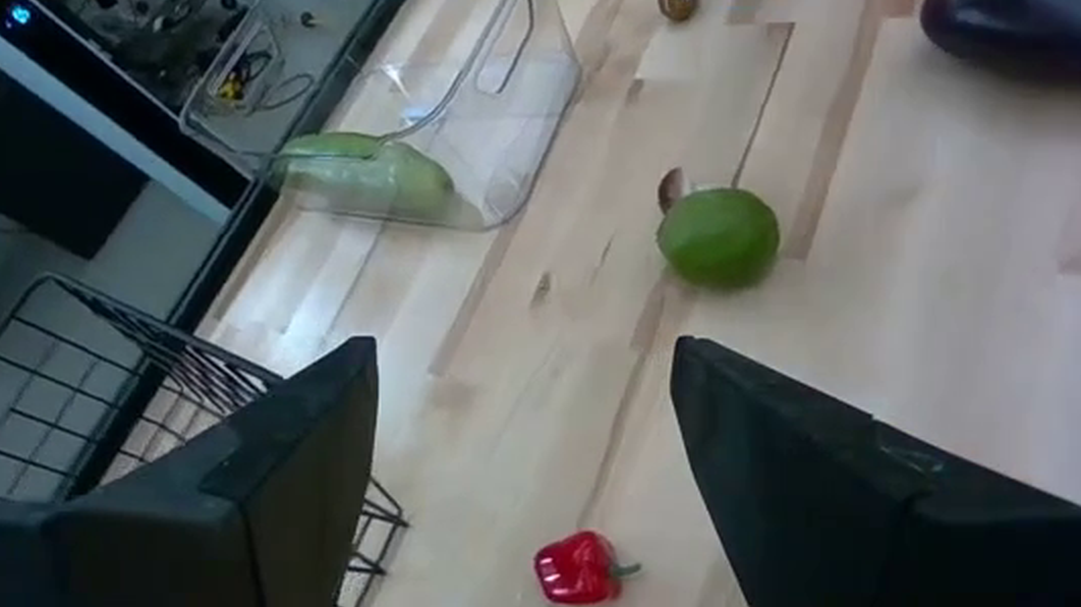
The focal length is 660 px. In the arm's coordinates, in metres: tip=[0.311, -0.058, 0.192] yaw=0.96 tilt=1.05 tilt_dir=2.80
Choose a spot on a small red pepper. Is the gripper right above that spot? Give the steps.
Small red pepper: at (577, 569)
Spot straight below the gripper: (719, 581)
Gap right in the image ~ -0.051 m
Gap up in the image ~ 0.005 m
Image right, in the arm's axes = (cos(yaw), sin(yaw)) = (cos(0.96), sin(0.96)) = (0.574, 0.819)
Image up, in the arm's axes = (-sin(yaw), cos(yaw)) = (-0.819, 0.574)
Move = gap right * image right + gap up * image up = -0.051 * (0.574, 0.819) + 0.005 * (-0.819, 0.574) = (-0.033, -0.039) m
Target = tip + move = (0.311, -0.058) + (-0.033, -0.039) = (0.278, -0.097) m
Distance to move = sqrt((-0.033)**2 + (-0.039)**2) = 0.051 m
Lined up (within 0.02 m)? 0.051 >= 0.02, so no
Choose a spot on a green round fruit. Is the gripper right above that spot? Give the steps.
Green round fruit: at (717, 233)
Spot straight below the gripper: (719, 581)
Gap right in the image ~ 0.035 m
Gap up in the image ~ 0.132 m
Image right, in the arm's axes = (cos(yaw), sin(yaw)) = (cos(0.96), sin(0.96)) = (0.574, 0.819)
Image up, in the arm's axes = (-sin(yaw), cos(yaw)) = (-0.819, 0.574)
Move = gap right * image right + gap up * image up = 0.035 * (0.574, 0.819) + 0.132 * (-0.819, 0.574) = (-0.088, 0.104) m
Target = tip + move = (0.311, -0.058) + (-0.088, 0.104) = (0.223, 0.046) m
Distance to move = sqrt((-0.088)**2 + 0.104**2) = 0.136 m
Lined up (within 0.02 m)? 0.136 >= 0.02, so no
